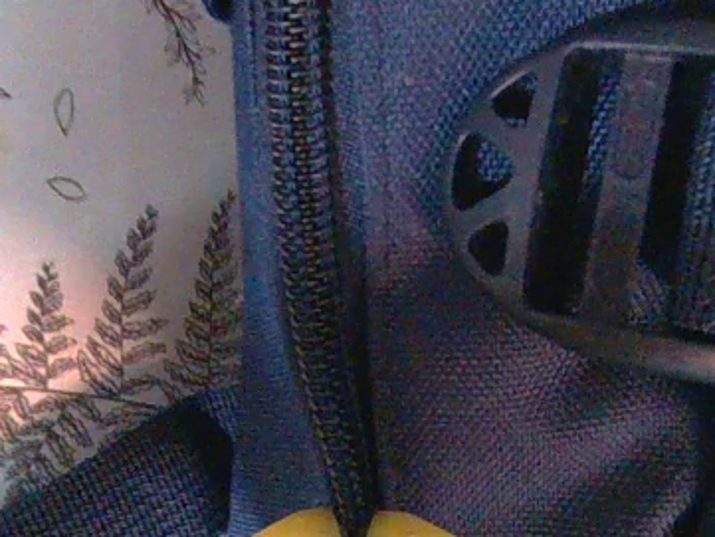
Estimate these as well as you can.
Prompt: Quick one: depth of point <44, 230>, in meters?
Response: approx. 0.122 meters

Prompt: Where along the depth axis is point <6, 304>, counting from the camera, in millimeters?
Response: approx. 119 millimeters

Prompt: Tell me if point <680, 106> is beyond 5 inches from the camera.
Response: nope

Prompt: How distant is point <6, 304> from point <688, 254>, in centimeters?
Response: approx. 9.8 centimeters

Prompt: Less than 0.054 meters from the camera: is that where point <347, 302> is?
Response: nope

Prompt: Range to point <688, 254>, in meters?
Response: approx. 0.078 meters

